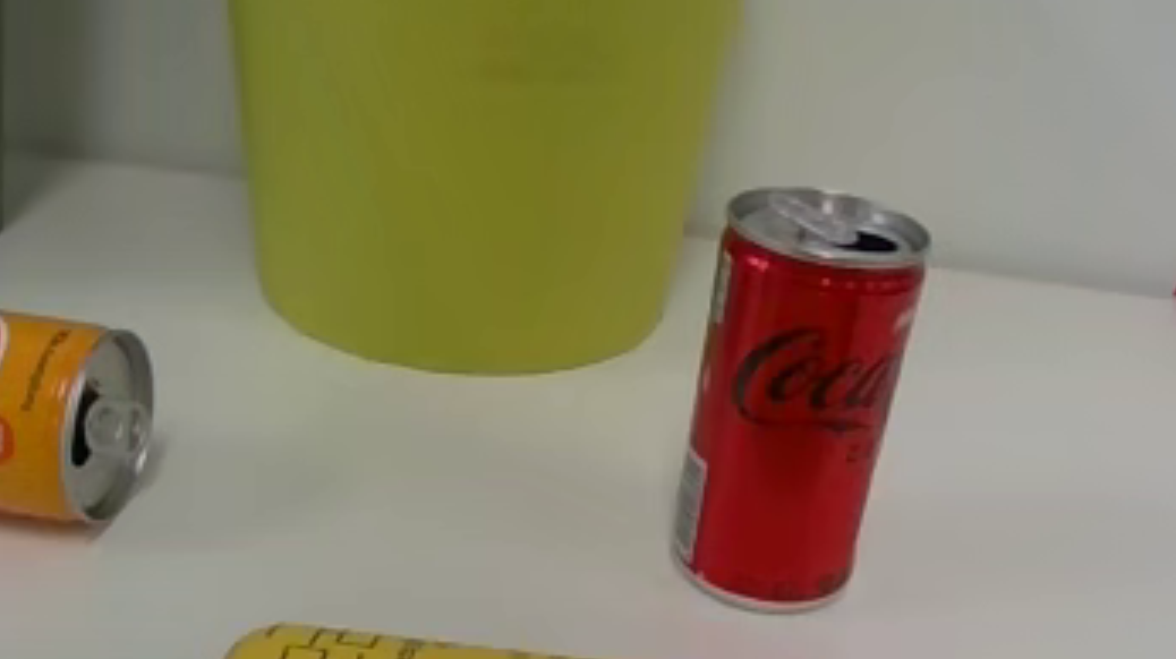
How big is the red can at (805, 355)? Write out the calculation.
Actual size: about 11.1 cm
Edge pixels: (760, 605), (835, 194)
Size in pixels = sqrt((835 - 760)^2 + (605 - 194)^2) = 418 px
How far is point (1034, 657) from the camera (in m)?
0.364
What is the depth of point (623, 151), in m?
0.443
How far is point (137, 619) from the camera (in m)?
0.325
